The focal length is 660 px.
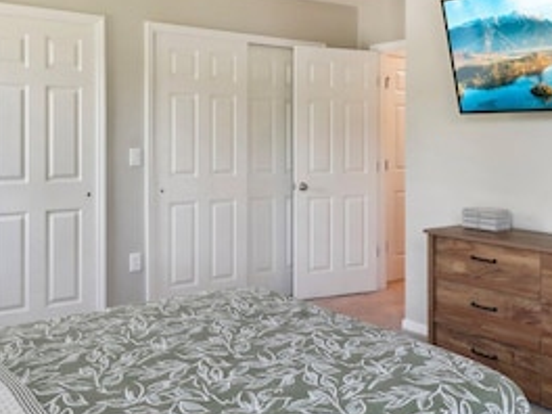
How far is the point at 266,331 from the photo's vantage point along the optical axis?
94.7 inches

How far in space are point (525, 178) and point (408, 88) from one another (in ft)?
3.45

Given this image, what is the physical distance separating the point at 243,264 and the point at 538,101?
2.61 meters

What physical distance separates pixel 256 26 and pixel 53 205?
2.01 m

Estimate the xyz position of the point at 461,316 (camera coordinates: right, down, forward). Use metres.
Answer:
(0.99, 0.58, 3.50)

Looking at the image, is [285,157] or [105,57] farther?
[285,157]

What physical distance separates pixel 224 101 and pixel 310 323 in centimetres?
278

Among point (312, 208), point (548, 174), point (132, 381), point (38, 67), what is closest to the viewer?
point (132, 381)

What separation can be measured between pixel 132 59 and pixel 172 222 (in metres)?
1.17

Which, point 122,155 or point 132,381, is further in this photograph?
point 122,155

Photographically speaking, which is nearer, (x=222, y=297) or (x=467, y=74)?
(x=222, y=297)

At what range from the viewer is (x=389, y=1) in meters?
5.21

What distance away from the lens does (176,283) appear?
4.87m

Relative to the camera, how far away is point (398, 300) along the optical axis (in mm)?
5326

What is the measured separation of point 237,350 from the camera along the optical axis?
7.25ft

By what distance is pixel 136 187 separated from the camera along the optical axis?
4.67m

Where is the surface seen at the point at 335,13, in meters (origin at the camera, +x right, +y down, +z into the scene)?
(0.51, -1.65, 5.47)

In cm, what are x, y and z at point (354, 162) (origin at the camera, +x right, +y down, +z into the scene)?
(66, -38, 542)

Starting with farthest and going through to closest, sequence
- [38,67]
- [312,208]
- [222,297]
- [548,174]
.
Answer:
1. [312,208]
2. [38,67]
3. [548,174]
4. [222,297]

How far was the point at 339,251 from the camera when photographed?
5.42 m

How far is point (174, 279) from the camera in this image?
4852 mm

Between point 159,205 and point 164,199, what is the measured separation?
54mm

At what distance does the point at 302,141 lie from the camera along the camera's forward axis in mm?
5181
